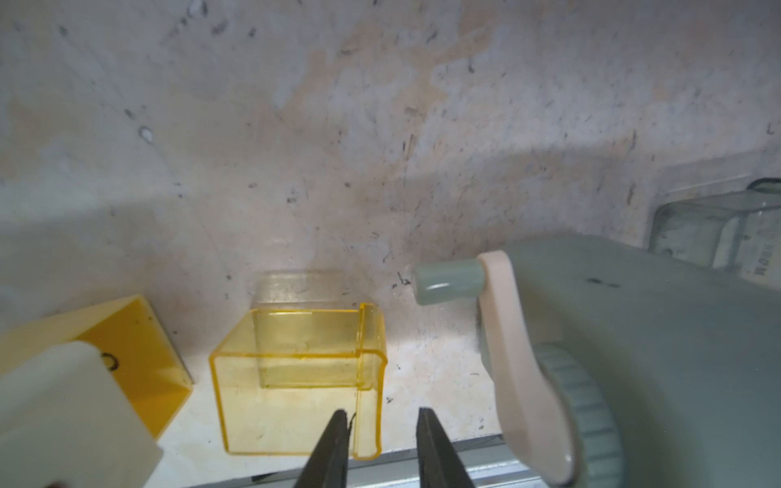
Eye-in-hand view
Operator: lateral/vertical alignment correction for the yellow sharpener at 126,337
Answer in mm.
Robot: 94 left, 19 up
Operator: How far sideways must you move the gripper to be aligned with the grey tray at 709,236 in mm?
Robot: 141 right
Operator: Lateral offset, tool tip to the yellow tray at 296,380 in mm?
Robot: 42 left
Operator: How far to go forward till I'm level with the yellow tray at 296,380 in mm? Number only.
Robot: 25
